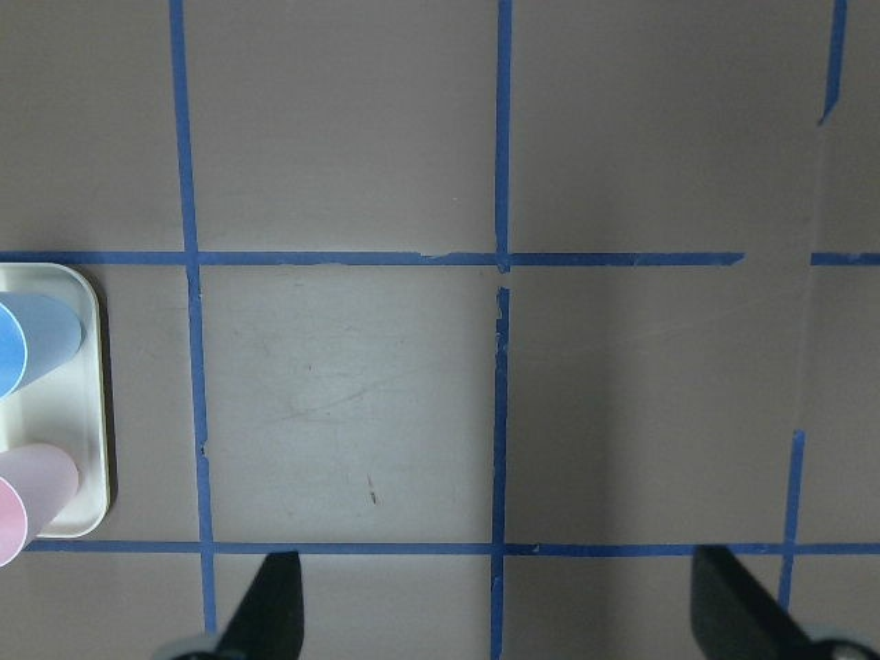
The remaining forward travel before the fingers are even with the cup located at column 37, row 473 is 11.6 in.
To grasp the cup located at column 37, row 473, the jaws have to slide left.
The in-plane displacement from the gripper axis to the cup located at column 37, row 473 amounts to 12.3 in left and 3.1 in down.
